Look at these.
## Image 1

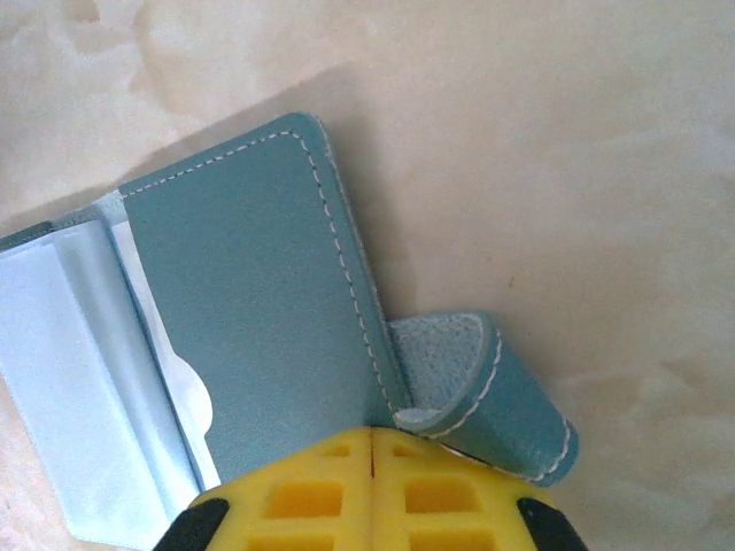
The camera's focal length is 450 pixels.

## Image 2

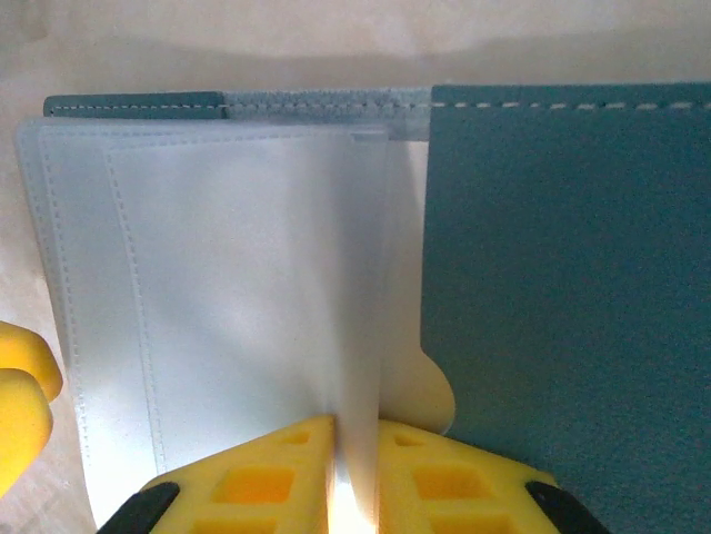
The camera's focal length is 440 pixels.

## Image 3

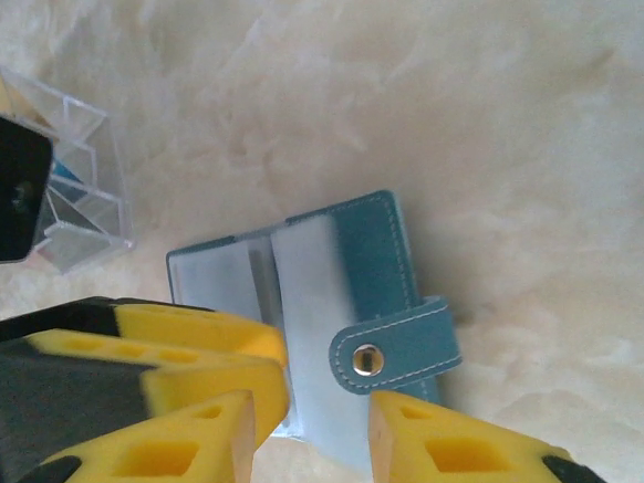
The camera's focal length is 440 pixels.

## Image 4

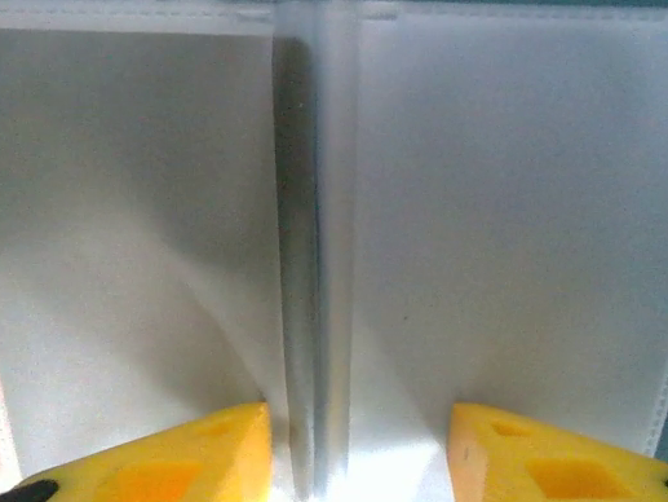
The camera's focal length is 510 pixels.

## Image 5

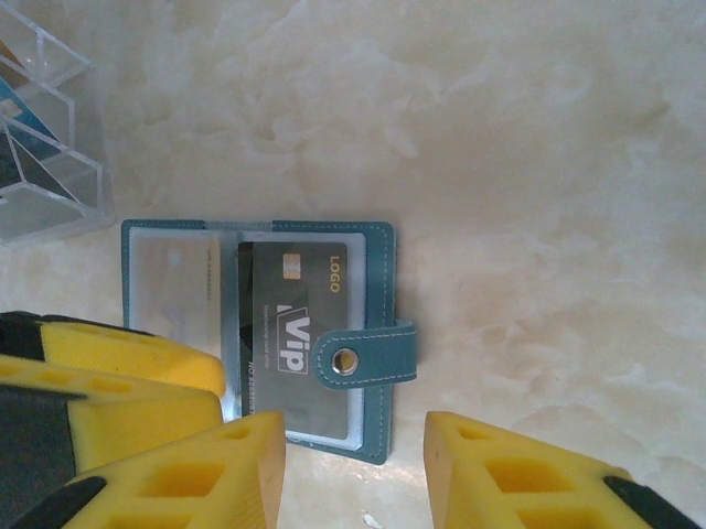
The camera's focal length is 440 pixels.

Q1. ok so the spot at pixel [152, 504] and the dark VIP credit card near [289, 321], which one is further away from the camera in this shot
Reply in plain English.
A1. Of the spot at pixel [152, 504] and the dark VIP credit card near [289, 321], the more remote from the camera is the dark VIP credit card near [289, 321].

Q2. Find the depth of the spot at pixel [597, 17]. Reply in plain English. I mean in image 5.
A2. The spot at pixel [597, 17] lies at roughly 14.7 cm from the camera.

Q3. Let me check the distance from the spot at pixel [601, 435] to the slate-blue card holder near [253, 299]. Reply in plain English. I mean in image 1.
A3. In the real scene, the spot at pixel [601, 435] and the slate-blue card holder near [253, 299] are separated by 6.8 cm, point to point.

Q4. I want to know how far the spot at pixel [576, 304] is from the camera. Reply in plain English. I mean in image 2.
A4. The z-distance from the camera to the spot at pixel [576, 304] is 6.3 cm.

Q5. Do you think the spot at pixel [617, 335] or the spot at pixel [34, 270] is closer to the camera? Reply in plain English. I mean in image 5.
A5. Comparing how far the spot at pixel [617, 335] and the spot at pixel [34, 270] are from the camera, the nearer is the spot at pixel [617, 335].

